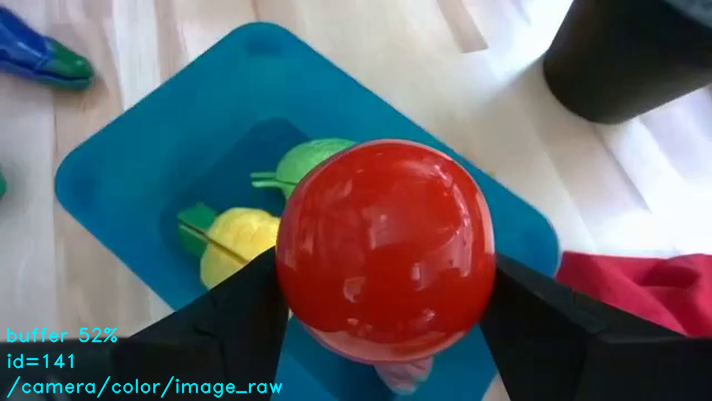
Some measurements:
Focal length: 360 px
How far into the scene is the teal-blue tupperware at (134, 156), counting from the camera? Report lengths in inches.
6.3 inches
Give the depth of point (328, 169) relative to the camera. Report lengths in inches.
3.3 inches
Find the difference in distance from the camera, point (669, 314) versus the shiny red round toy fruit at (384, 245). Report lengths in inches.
3.2 inches
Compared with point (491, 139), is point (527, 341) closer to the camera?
Yes
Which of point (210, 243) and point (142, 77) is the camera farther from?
Point (142, 77)
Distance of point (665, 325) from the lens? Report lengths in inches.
6.0 inches
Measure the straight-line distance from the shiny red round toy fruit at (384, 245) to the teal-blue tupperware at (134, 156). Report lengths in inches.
5.4 inches
